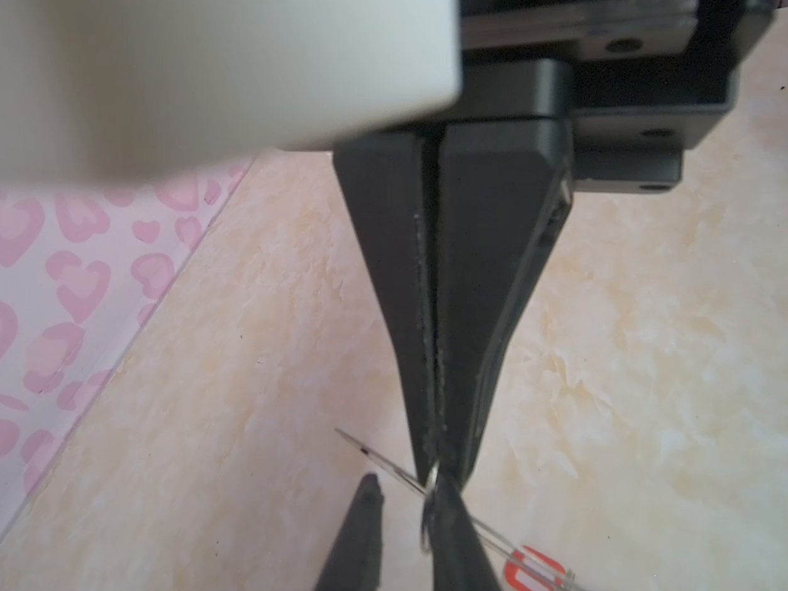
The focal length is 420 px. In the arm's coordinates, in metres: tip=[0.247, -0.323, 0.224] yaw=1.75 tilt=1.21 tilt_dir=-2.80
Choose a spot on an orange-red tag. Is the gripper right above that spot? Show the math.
Orange-red tag: pixel (520, 579)
Where the gripper would land: (536, 573)
Gap right in the picture ≈ -0.010 m
Gap up in the picture ≈ -0.002 m
Picture right, in the arm's axes = (cos(yaw), sin(yaw)) = (cos(1.75), sin(1.75)) = (-0.178, 0.984)
Picture up, in the arm's axes = (-sin(yaw), cos(yaw)) = (-0.984, -0.178)
Move = gap right × picture right + gap up × picture up = -0.010 × (-0.178, 0.984) + (-0.002) × (-0.984, -0.178) = (0.004, -0.009) m
New position = tip + move = (0.247, -0.323) + (0.004, -0.009) = (0.251, -0.332) m
Length of the move = √(0.004² + (-0.009)²) = 0.010 m
Lined up (within 0.02 m)? 0.010 < 0.02, so yes
